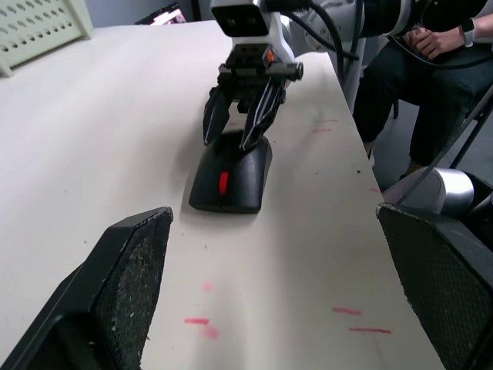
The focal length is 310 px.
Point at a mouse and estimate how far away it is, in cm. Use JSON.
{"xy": [229, 175], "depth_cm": 24.3}
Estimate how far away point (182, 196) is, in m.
0.264
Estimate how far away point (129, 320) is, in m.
0.067
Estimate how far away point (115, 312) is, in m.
0.062
